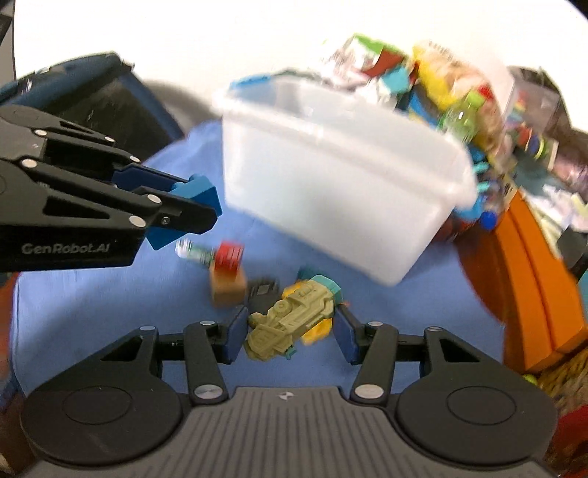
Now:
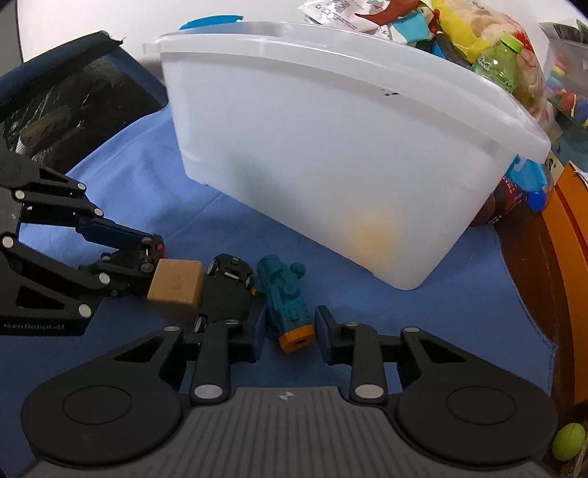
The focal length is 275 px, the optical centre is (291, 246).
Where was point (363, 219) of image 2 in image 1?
[363, 241]
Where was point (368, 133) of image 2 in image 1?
[371, 193]
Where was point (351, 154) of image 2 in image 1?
[360, 204]
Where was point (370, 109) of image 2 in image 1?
[374, 181]
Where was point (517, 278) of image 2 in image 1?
[470, 280]
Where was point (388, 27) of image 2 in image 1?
[377, 79]
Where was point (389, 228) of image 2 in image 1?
[379, 247]
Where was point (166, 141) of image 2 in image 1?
[199, 172]
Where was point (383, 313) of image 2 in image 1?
[375, 301]
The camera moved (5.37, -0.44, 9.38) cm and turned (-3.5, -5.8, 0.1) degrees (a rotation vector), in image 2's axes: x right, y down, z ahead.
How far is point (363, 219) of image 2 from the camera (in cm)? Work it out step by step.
Match in image 1: (363, 241)
Lens distortion: small
Without the rotation = (363, 241) rotated by (3.5, 5.8, -0.1) degrees = (394, 224)
Disparity in x = 394 - 363 = 31 px
Pixels from centre = 394 - 291 = 103 px
Depth = (focal length * move right - pixels from centre * move ahead) / disparity = (275 * 5.37 - 103 * 9.38) / 31 = (1476.75 - 966.14) / 31 = 510.61 / 31 = 16.5 cm
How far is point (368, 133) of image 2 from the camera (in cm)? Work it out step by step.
Match in image 1: (371, 193)
Lens distortion: too large to triangulate
Estimated depth: about 12.1 cm
